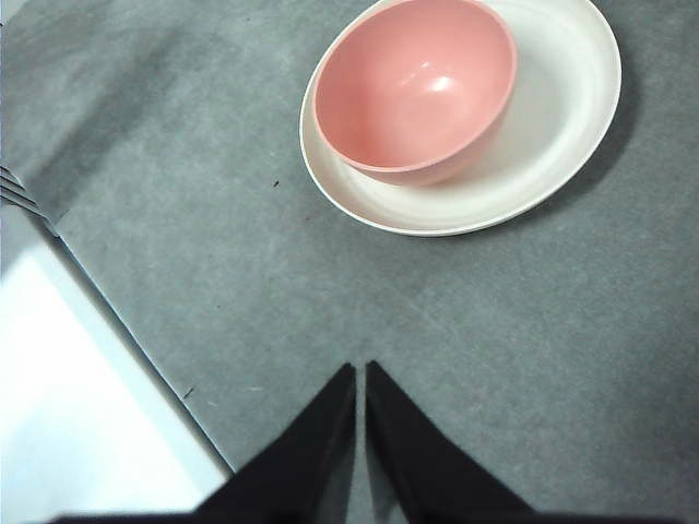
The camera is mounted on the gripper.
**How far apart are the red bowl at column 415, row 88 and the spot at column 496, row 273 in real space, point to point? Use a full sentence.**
A straight line from the red bowl at column 415, row 88 to the spot at column 496, row 273 would be 144 millimeters long.

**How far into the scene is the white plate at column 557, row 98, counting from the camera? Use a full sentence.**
From where the picture was taken, the white plate at column 557, row 98 is about 308 millimeters away.

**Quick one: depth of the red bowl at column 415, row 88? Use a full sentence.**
The camera's distance to the red bowl at column 415, row 88 comes out to 341 millimeters.

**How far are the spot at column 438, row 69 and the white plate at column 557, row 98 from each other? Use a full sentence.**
Going straight from the spot at column 438, row 69 to the white plate at column 557, row 98 covers 80 millimeters.

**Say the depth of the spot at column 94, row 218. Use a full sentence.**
The distance between the lens and the spot at column 94, row 218 is 418 millimeters.

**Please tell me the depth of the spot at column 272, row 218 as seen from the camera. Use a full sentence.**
From the look of it, the spot at column 272, row 218 is 355 millimeters from the camera.

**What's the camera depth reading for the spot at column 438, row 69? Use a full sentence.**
From the lens, the spot at column 438, row 69 is about 334 millimeters away.

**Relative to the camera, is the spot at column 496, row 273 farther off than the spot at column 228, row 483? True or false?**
true

